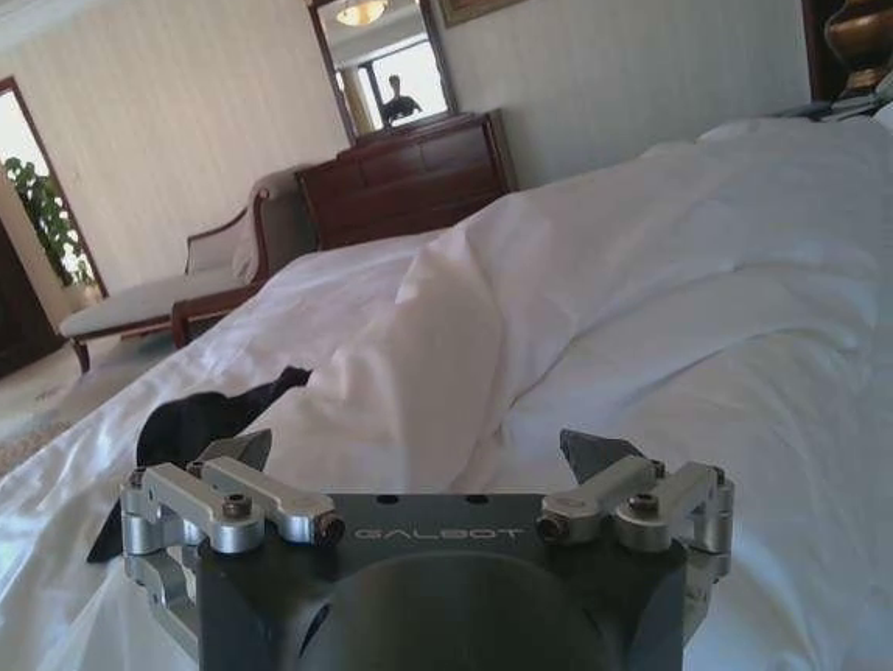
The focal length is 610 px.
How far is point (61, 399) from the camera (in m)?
3.636
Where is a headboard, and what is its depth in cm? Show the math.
Pixel: (414, 181)
Opposite edges: (310, 211), (508, 155)
Apparent span = √((508 − 310)² + (211 − 155)²) = 206 px
True span ≈ 114.3 cm
Distance from the camera = focal length × true span ÷ apparent span = 610 × 114.3 ÷ 206 = 338.5 cm
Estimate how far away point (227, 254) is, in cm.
412.7
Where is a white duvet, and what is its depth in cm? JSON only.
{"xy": [672, 301], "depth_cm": 53.0}
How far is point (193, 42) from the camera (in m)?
3.848
